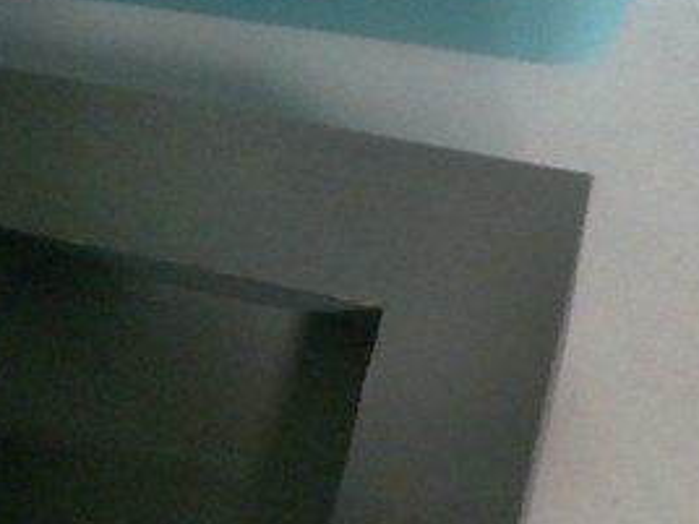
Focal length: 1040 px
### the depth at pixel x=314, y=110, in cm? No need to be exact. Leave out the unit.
21

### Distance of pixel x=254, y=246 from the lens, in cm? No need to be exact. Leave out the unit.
12

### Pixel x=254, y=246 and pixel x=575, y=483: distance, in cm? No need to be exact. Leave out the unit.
9

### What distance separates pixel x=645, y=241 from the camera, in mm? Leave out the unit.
196

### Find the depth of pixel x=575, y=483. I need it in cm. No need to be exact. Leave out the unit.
19

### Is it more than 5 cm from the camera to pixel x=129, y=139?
yes

